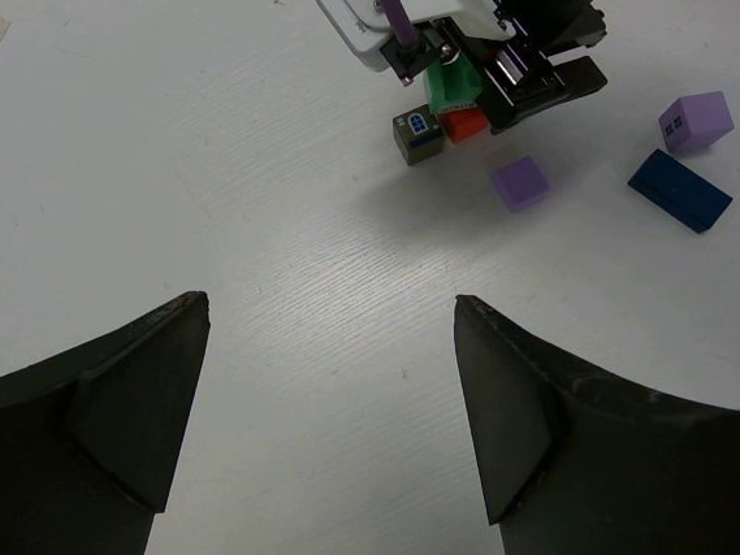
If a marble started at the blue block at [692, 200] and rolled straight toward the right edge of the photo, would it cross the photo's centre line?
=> no
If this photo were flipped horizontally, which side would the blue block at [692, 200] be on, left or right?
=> left
